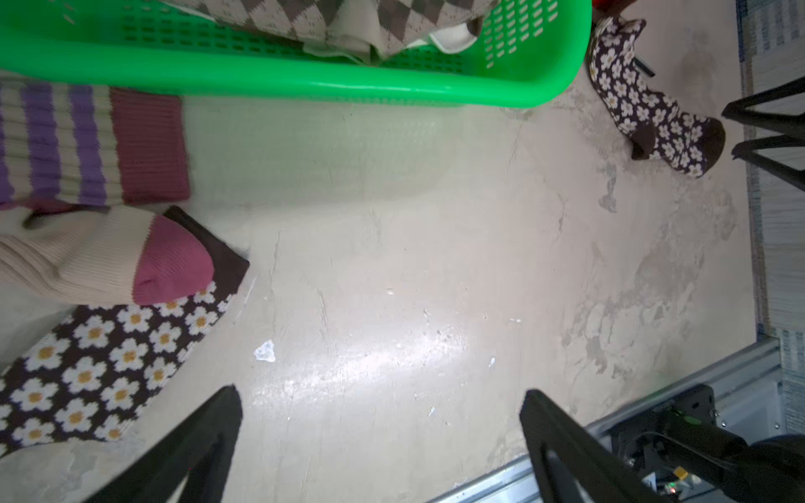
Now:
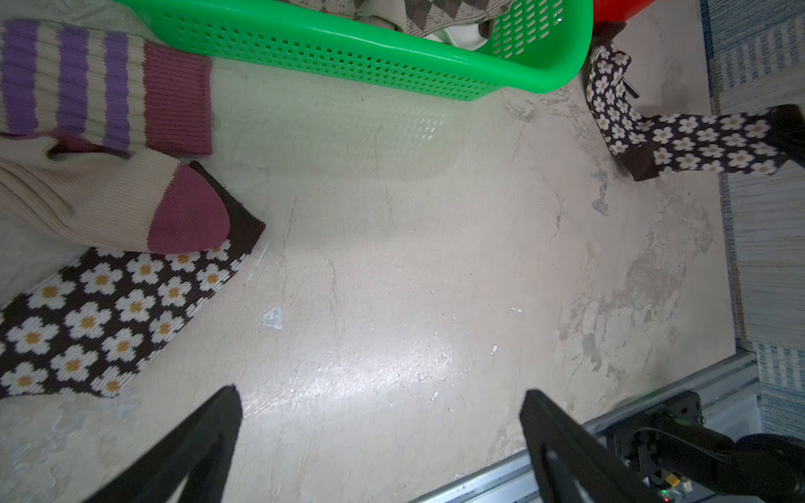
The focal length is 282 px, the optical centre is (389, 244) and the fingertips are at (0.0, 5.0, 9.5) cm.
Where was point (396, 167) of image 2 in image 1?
[383, 186]
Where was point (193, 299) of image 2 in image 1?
[183, 344]
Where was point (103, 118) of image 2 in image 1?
[77, 174]
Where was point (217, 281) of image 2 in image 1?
[206, 323]
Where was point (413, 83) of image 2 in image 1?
[394, 102]
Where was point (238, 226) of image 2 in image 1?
[222, 266]
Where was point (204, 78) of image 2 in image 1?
[174, 119]
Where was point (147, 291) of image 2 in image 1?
[139, 339]
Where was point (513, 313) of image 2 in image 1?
[512, 323]
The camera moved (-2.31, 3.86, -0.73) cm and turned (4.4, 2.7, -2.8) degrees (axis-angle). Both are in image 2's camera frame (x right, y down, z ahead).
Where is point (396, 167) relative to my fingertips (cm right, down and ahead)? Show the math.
In image 1: (383, 186)
Lens distortion: small
Corrected for the turn = (383, 186) rotated by (-4.4, -2.7, 2.8) degrees = (372, 208)
Parallax in y = 208 - 167 = 41 px
Pixels from centre = 208 - 244 = -36 px
Depth = (focal length * move down - pixels from centre * move ahead) / parallax = (282 * 3.86 - (-36) * (-0.73)) / 41 = (1088.52 - 26.28) / 41 = 1062.24 / 41 = 25.9 cm
Right of the camera ~ 0.6 cm
Down from the camera ~ -6.6 cm
Offset = (right, down, depth) - fingertips = (0.6, -6.6, 25.9) - (0.0, 5.0, 9.5) = (0.6, -11.6, 16.4) cm
Is that point where the fingertips would close? no
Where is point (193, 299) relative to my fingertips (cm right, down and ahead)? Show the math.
In image 1: (183, 344)
Lens distortion: small
Corrected for the turn = (183, 344) rotated by (-4.4, -2.7, 2.8) degrees = (150, 362)
Parallax in y = 362 - 299 = 63 px
Pixels from centre = 362 - 244 = 118 px
Depth = (focal length * move down - pixels from centre * move ahead) / parallax = (282 * 3.86 - 118 * (-0.73)) / 63 = (1088.52 - (-86.14)) / 63 = 1174.66 / 63 = 18.6 cm
Right of the camera = (x - centre x) * depth / focal length = (193 - 389) * 18.6 / 282 = -12.9 cm
Down from the camera = (y - centre y) * depth / focal length = (299 - 244) * 18.6 / 282 = 3.6 cm
Offset = (right, down, depth) - fingertips = (-12.9, 3.6, 18.6) - (0.0, 5.0, 9.5) = (-12.9, -1.4, 9.1) cm
Is that point where the fingertips would close? no
